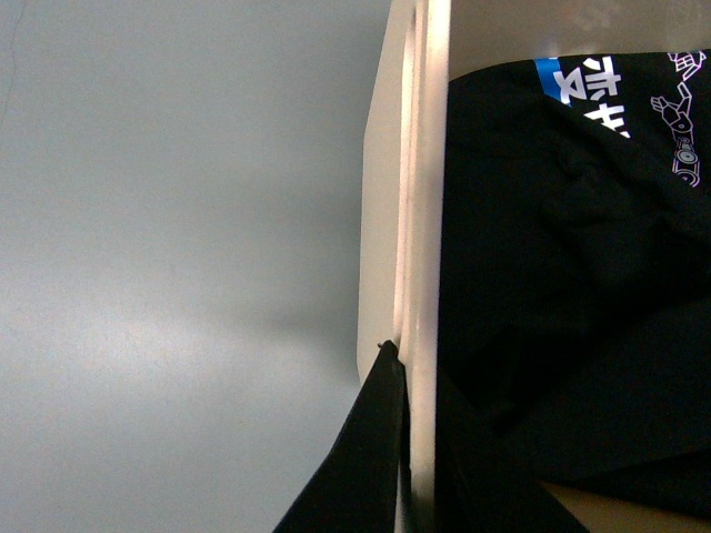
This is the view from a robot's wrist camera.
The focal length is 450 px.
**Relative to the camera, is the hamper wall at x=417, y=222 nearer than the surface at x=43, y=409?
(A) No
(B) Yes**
(B) Yes

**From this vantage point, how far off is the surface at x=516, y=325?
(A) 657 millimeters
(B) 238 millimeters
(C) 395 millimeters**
(B) 238 millimeters

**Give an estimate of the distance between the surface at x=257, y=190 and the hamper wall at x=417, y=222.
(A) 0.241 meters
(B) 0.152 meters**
(A) 0.241 meters

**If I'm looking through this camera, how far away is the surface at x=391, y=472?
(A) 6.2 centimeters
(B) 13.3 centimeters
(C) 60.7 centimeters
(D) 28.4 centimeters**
(A) 6.2 centimeters

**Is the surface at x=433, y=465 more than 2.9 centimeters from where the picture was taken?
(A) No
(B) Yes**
(B) Yes

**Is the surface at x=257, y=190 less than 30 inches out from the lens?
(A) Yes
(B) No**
(A) Yes

